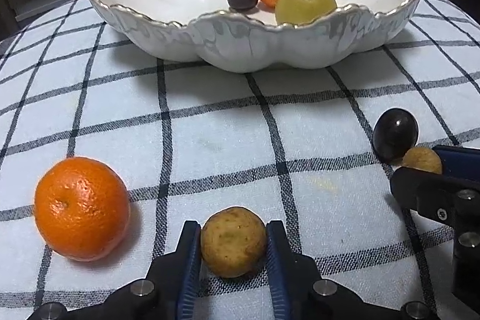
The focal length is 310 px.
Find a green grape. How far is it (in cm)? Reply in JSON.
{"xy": [305, 3], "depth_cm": 19.2}
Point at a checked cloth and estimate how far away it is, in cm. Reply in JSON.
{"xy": [216, 131], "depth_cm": 17.5}
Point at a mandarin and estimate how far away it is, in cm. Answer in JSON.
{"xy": [82, 208], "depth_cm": 11.1}
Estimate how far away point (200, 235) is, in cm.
11.4
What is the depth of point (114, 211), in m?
0.119
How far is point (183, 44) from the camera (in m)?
0.162
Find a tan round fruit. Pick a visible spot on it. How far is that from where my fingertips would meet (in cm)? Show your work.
Where the fingertips would meet: pixel (232, 232), depth ≈ 13.1 cm
Tan round fruit: pixel (232, 248), depth ≈ 10.6 cm
Ahead = object depth - fingertip depth = 10.6 - 13.1 = -2.5 cm
Right of the fingertips ≈ 0.0 cm
Down from the fingertips ≈ 0.0 cm
Straight-line distance = √(ahead² + right² + down²) = √((-2.5)² + 0.0² + 0.0²) = 2.5 cm
